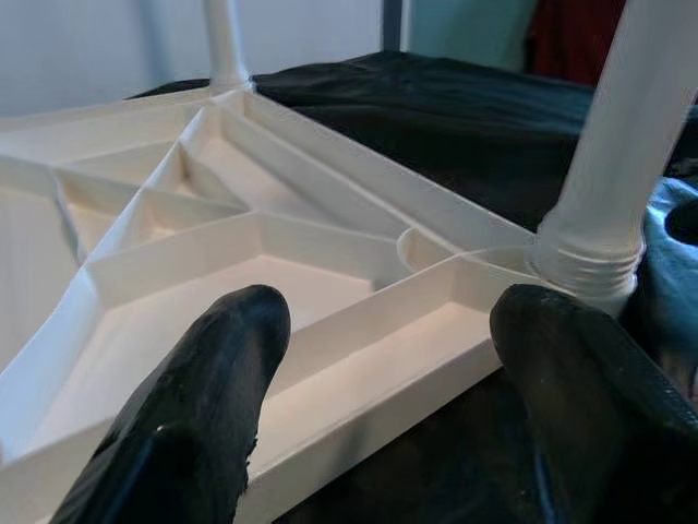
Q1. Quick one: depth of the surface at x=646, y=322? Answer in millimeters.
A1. Its depth is about 216 mm.

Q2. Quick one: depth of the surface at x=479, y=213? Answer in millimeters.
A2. Its depth is about 254 mm.

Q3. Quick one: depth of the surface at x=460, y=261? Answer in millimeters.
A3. Its depth is about 216 mm.

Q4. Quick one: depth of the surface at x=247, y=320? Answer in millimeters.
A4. Its depth is about 84 mm.

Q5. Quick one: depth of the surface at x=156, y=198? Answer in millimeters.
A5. Its depth is about 292 mm.

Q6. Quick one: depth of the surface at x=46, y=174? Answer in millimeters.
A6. Its depth is about 312 mm.

